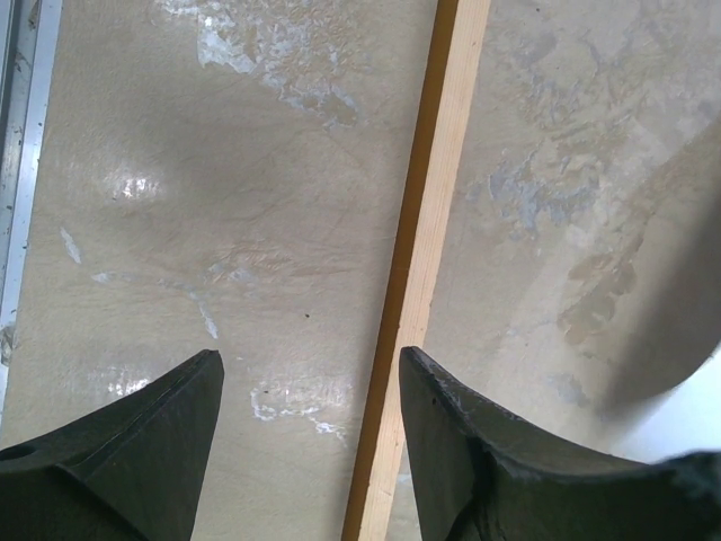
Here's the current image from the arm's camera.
the surface at (601, 193) z distance from camera = 26.8 centimetres
the surface at (126, 345) distance to camera = 20.3 centimetres
extra depth of the surface at (657, 144) over the surface at (432, 487) = 17.1 centimetres
range to the surface at (81, 201) = 18.7 centimetres
farther-by the surface at (588, 287) vs the surface at (232, 192) = 7.3 centimetres
